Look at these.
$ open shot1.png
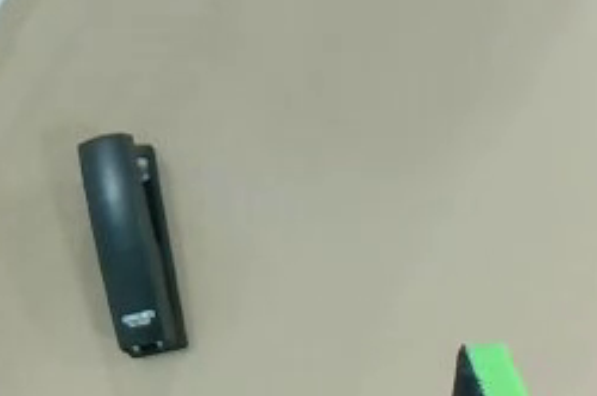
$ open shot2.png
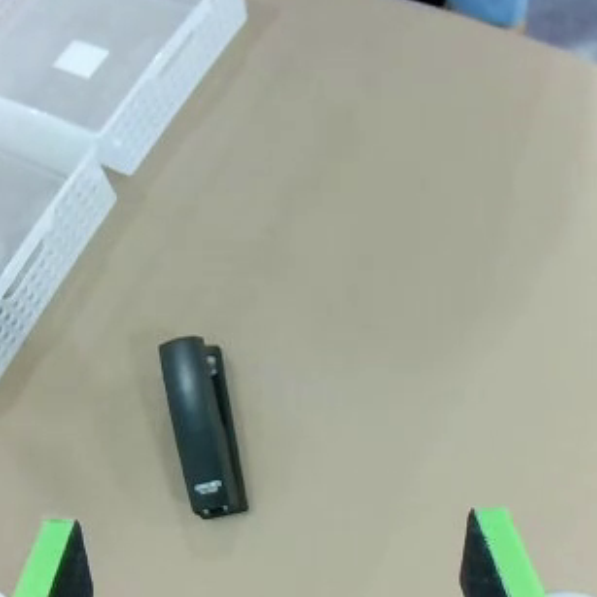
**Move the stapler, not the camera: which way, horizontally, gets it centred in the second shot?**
right

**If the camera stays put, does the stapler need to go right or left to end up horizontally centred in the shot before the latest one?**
right

